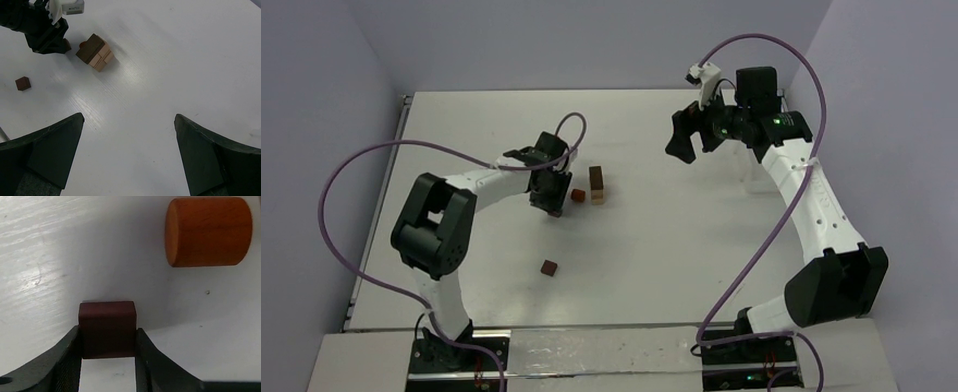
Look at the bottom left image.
(1) For this photo, is the round-edged orange-brown block @ x=208, y=230 or the small dark reddish-brown wood block @ x=107, y=329 closer to the camera? Format: JSON
Solution: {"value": "round-edged orange-brown block"}
(2) how wide the small dark reddish-brown wood block @ x=107, y=329 is, in centimetres? Format: JSON
Solution: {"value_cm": 3}
